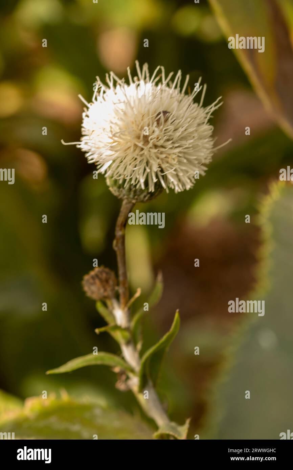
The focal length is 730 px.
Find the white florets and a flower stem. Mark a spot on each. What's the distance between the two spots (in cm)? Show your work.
White florets: at (148, 131), depth ≈ 13.5 cm
Flower stem: at (124, 321), depth ≈ 14.4 cm
Gap across the image ≈ 3.7 cm
Depth gap = 14.4 - 13.5 = 0.9 cm
Distance = sqrt(gap across the image^2 + depth gap^2) = sqrt(3.7^2 + 0.9^2) = 3.8 cm
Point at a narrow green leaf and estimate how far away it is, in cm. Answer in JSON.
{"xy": [91, 361], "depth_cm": 13.9}
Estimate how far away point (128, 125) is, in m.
0.14
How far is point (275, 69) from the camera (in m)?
0.19
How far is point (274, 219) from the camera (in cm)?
19.2
